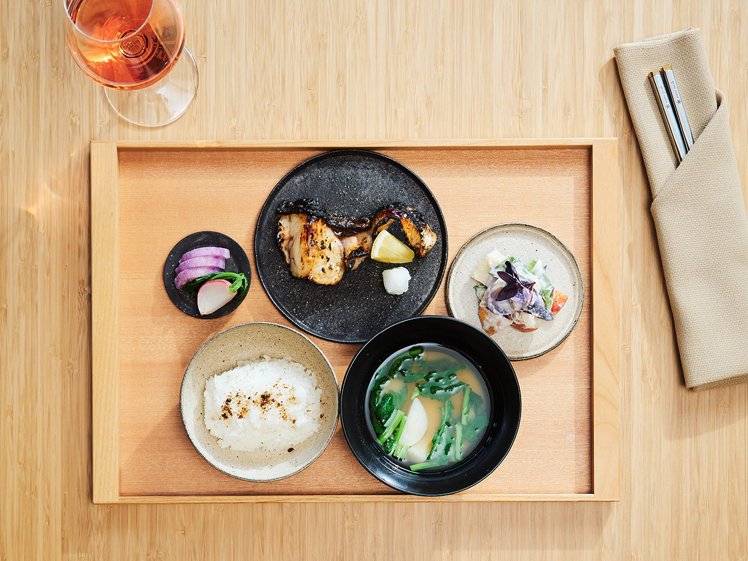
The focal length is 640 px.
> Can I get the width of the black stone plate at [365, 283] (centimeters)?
15.4 centimeters
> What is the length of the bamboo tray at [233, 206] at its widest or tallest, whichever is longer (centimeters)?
41.9 centimeters
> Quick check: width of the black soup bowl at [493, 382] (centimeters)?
13.6 centimeters
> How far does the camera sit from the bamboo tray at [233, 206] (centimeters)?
51.0 centimeters
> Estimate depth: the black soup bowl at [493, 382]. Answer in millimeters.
486 millimeters
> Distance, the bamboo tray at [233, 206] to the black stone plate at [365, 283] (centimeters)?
12.3 centimeters
